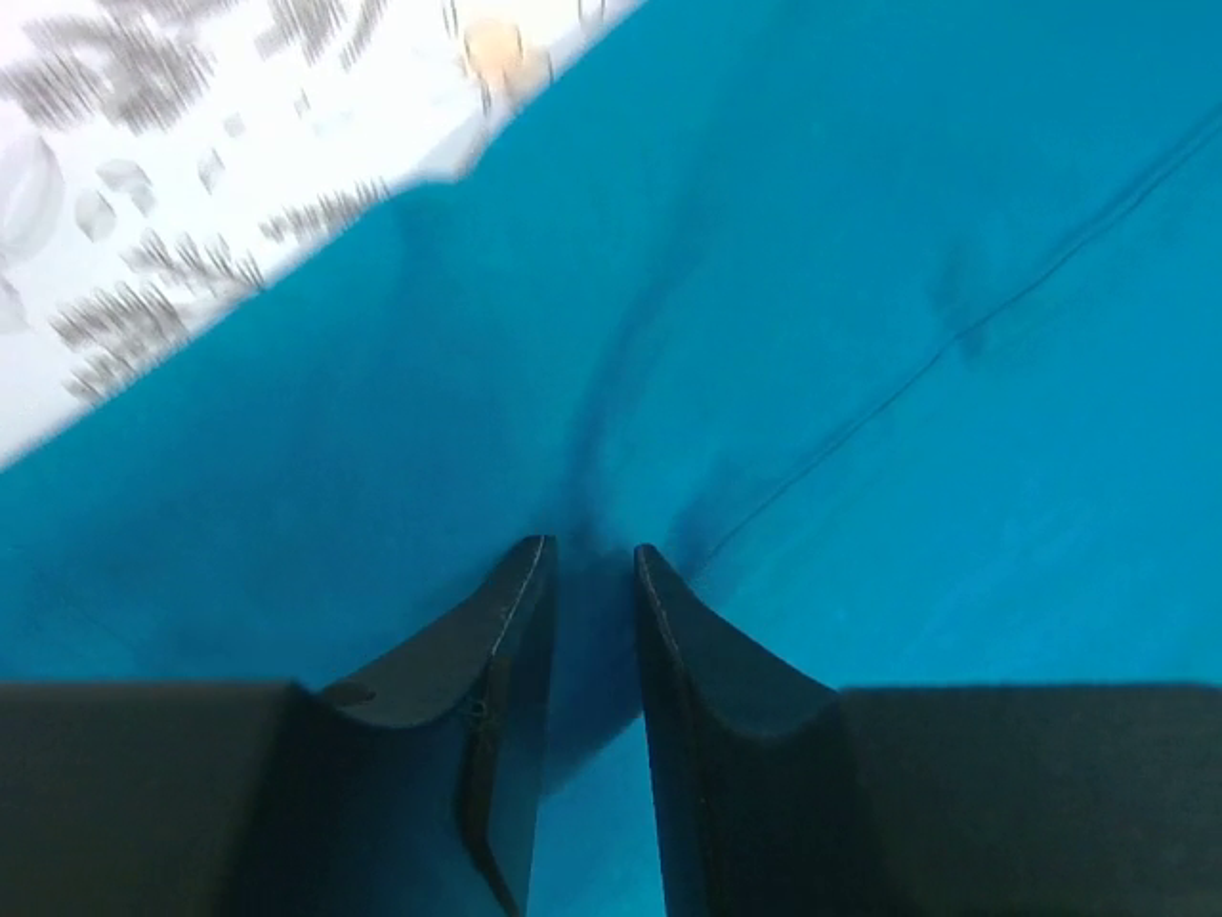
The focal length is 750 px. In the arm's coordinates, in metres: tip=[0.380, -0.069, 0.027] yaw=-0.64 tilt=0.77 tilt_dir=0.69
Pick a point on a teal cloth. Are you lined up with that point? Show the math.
Teal cloth: at (825, 300)
Going straight down, the gripper lands at: (578, 544)
Gap right in the image ≈ 0.054 m
Gap up in the image ≈ 0.051 m
Image right, in the arm's axes = (cos(yaw), sin(yaw)) = (cos(-0.64), sin(-0.64)) = (0.802, -0.597)
Image up, in the arm's axes = (-sin(yaw), cos(yaw)) = (0.597, 0.802)
Move = gap right × image right + gap up × image up = 0.054 × (0.802, -0.597) + 0.051 × (0.597, 0.802) = (0.074, 0.009) m
Target = tip + move = (0.380, -0.069) + (0.074, 0.009) = (0.454, -0.060) m
Length of the move = √(0.074² + 0.009²) = 0.075 m
Lined up (within 0.02 m)? 0.075 ≥ 0.02, so no
